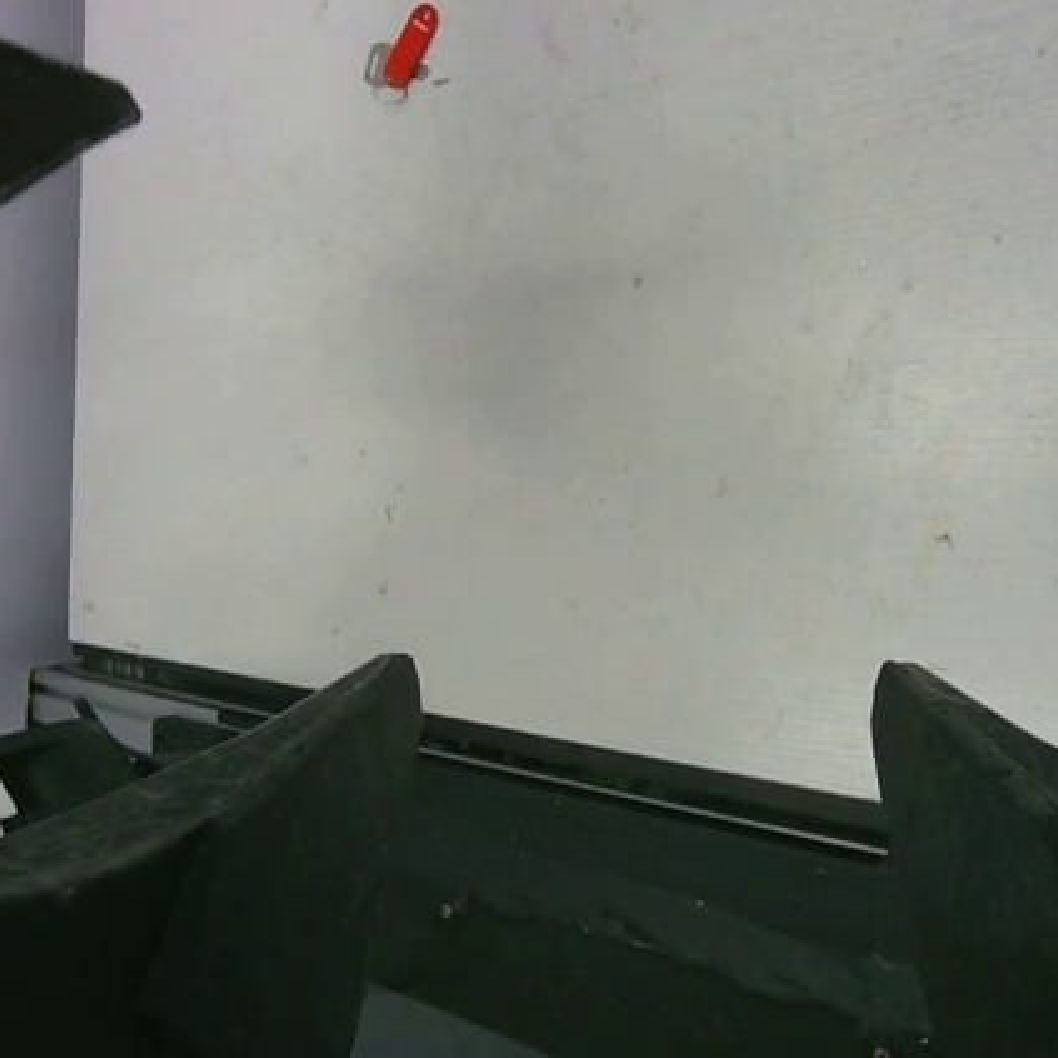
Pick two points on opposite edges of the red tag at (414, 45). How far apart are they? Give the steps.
True size ≈ 4.7 cm
Opposite edges: (396, 89), (432, 6)
Size in the image = √((432 - 396)² + (89 - 6)²) = 90 px
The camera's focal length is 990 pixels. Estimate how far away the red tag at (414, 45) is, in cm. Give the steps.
Depth = focal length · true size / size in the image = 990 · 4.7 / 90 = 51.7 cm
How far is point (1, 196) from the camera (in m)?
0.299
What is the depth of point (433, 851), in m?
0.534
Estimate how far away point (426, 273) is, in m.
0.538
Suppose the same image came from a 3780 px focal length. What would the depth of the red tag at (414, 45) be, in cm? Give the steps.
Depth = focal length · true size / size in the image = 3780 · 4.7 / 90 = 197.4 cm
